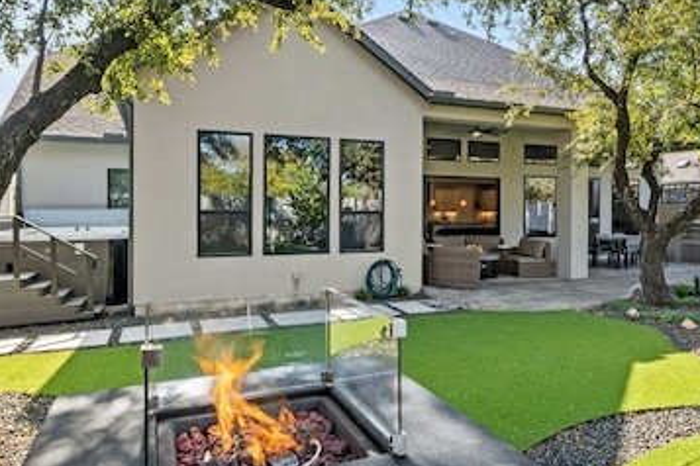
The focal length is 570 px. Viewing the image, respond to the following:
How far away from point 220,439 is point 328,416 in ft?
2.17

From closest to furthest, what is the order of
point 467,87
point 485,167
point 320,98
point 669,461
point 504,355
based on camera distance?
point 669,461 → point 504,355 → point 320,98 → point 467,87 → point 485,167

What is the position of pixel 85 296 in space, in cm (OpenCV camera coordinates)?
(-459, 110, 1062)

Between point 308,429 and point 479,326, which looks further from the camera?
point 479,326

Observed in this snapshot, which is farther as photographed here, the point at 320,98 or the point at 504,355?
the point at 320,98

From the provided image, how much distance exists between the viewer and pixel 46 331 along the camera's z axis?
9.37 m

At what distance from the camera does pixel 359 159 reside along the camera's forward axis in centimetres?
1141

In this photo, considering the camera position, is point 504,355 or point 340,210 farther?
point 340,210

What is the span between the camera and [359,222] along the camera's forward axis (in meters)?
11.5

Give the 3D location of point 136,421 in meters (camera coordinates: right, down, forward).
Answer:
(-1.26, 1.13, 3.61)

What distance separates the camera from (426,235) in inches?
646

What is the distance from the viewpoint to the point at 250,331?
3.80 meters

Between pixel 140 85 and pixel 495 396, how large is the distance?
6.12 metres

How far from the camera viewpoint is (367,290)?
37.6 ft

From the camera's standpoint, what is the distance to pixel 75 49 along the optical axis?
6562 mm

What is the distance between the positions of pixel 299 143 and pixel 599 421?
7444 millimetres

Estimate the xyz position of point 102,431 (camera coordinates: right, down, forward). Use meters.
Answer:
(-1.39, 1.14, 3.48)

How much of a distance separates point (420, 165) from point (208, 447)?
9274mm

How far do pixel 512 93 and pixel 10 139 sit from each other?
9.93 meters

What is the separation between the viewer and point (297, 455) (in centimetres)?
313

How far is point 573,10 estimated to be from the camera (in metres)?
9.09

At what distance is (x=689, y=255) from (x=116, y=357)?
17.4 m

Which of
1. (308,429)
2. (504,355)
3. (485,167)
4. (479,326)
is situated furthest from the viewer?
(485,167)
